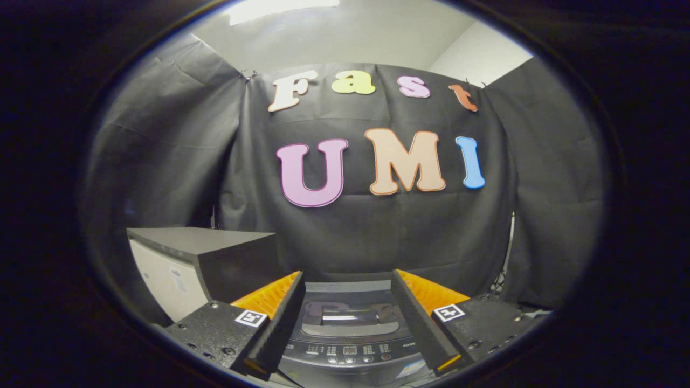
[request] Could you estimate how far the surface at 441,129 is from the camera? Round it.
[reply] 69 centimetres.
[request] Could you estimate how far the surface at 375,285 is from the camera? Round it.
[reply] 49 centimetres.
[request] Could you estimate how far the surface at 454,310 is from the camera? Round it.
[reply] 6 centimetres.
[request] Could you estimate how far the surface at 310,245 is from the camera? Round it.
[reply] 67 centimetres.
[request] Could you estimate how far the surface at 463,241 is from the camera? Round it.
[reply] 65 centimetres.
